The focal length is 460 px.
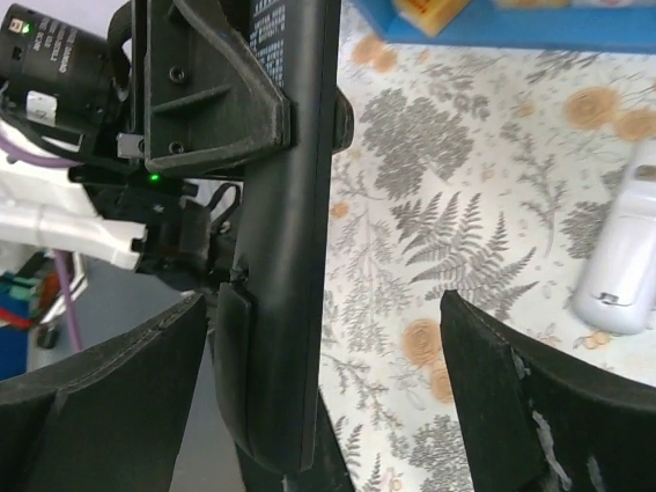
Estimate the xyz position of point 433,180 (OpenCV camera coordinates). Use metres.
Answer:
(0.101, -0.063, 0.437)

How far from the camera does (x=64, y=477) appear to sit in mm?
68

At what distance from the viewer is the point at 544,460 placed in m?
0.08

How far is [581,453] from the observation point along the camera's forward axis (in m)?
0.07

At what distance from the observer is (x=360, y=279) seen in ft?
1.47

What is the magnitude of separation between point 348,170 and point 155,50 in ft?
1.12

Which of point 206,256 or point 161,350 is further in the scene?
point 206,256

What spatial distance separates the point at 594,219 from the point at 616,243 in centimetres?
3.9

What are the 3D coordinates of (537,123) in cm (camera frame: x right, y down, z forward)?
(18.2, -10.6, 39.2)

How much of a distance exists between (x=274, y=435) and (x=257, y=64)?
0.12 metres

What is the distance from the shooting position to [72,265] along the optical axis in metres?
0.82

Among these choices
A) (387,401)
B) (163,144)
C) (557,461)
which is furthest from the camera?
(387,401)

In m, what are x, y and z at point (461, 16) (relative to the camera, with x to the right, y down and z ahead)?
(0.138, -0.238, 0.468)

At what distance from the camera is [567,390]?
0.07m

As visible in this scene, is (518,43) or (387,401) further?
(518,43)

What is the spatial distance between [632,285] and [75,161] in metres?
0.37

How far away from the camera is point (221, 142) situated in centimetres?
15.8

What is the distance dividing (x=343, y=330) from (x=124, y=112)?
0.27m

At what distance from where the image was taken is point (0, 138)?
29.5 cm

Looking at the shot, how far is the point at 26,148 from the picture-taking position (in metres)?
0.30

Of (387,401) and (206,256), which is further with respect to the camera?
(206,256)

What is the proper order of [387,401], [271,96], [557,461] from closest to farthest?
[557,461] → [271,96] → [387,401]

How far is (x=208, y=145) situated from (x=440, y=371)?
0.28 meters
